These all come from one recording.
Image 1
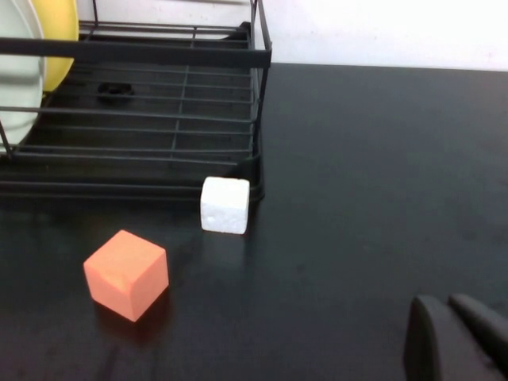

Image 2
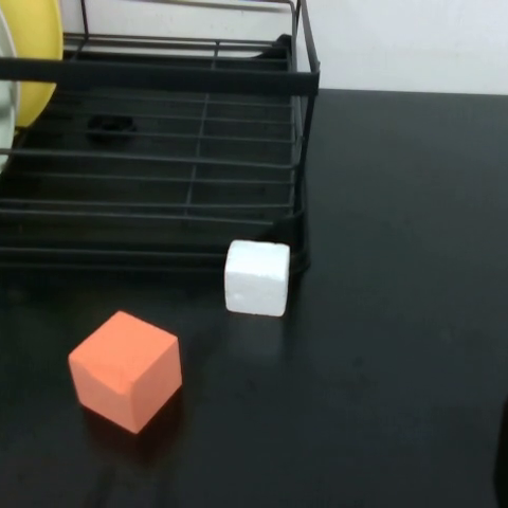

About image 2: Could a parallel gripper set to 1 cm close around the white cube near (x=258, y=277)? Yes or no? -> no
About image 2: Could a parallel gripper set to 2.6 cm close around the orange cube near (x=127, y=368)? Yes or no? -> no
